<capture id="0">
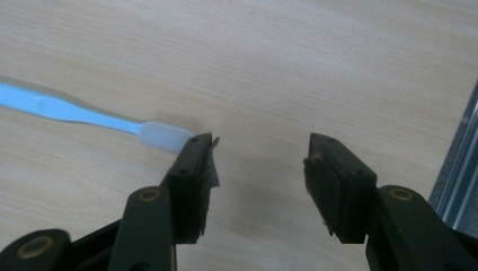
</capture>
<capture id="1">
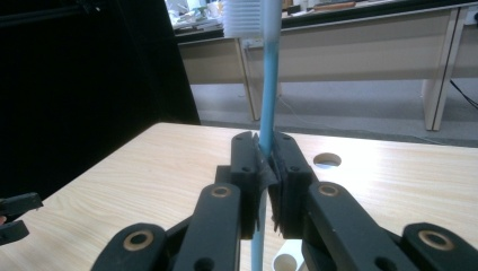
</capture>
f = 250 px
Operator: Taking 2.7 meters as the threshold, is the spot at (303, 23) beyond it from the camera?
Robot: nope
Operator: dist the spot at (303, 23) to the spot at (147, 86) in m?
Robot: roughly 1.006 meters
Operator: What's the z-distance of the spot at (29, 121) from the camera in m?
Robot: roughly 1.081 meters
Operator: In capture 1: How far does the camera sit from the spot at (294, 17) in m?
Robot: roughly 1.438 meters
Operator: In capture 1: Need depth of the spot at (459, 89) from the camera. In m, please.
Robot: roughly 1.666 meters
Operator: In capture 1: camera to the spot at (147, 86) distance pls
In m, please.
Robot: roughly 1.504 meters
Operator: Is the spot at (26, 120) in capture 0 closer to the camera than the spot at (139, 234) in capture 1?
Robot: nope
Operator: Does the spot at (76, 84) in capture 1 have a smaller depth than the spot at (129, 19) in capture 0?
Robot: nope
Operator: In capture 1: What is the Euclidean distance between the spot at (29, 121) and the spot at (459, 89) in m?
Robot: roughly 2.520 meters
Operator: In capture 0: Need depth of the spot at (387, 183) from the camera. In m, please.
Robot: roughly 0.141 meters
